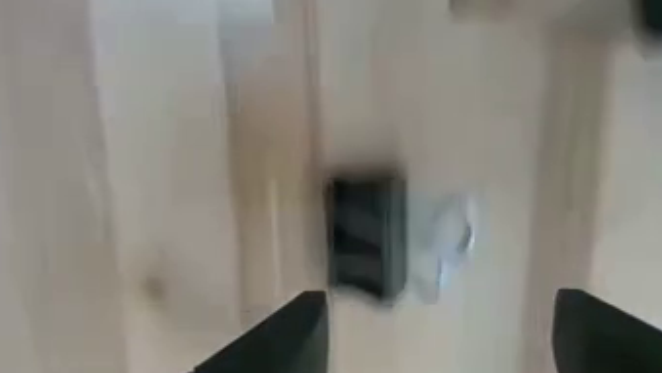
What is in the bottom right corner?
It looks like one of the gripper's fingers.
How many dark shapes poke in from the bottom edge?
Two dark shapes poke in from the bottom edge.
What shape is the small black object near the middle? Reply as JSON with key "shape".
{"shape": "rectangle"}
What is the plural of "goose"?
Geese
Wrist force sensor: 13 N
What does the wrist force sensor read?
13 N
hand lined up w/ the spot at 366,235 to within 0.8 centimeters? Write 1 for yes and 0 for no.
0
